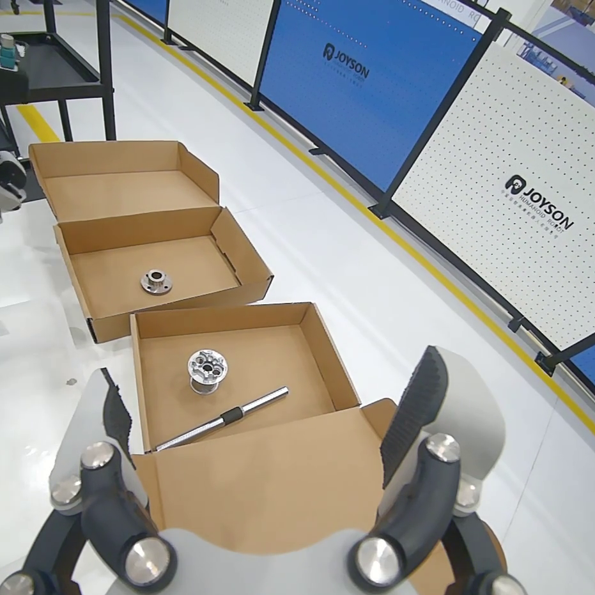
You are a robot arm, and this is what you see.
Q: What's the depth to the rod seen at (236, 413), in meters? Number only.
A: 0.460
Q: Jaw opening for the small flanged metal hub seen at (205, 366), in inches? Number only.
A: 2.1
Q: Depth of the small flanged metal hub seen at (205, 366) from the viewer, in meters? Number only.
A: 0.463
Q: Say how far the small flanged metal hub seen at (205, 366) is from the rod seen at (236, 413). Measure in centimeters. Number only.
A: 8.4
